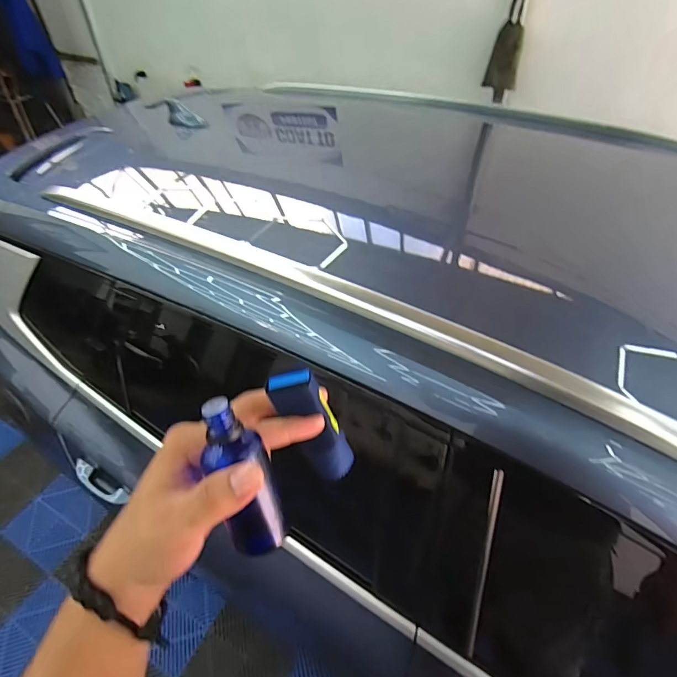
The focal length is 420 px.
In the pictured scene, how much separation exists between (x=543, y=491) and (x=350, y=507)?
1.496ft

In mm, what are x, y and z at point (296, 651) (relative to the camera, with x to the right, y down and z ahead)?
(-157, 1179, 1592)

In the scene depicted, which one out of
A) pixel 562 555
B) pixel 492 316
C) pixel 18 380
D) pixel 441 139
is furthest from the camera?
pixel 441 139

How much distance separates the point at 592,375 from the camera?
1745 millimetres

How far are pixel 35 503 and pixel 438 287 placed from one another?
7.501 feet

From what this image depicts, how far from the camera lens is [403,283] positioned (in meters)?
2.436

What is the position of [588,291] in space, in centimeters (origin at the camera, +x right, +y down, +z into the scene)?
(102.9, -19.5, 174.0)

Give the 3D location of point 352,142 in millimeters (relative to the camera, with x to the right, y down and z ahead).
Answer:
(88, -1227, 2648)

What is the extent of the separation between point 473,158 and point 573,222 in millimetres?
810

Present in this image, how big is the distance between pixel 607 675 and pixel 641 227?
1.424m

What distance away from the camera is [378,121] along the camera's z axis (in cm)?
251.7

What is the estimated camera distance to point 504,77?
7.229 feet

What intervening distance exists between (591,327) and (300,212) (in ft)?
5.356

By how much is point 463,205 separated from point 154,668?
102.36 inches

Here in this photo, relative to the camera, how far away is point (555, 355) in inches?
74.30

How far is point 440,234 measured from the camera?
2.326 m

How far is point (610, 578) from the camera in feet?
2.726

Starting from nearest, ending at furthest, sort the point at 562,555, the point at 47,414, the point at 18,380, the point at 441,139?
the point at 562,555 → the point at 47,414 → the point at 18,380 → the point at 441,139

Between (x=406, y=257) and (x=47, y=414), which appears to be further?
(x=406, y=257)

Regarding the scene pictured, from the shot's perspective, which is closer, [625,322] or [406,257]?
[625,322]

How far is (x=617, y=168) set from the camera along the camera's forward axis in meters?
1.540

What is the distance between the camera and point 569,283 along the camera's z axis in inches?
70.95

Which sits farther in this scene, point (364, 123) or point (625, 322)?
point (364, 123)
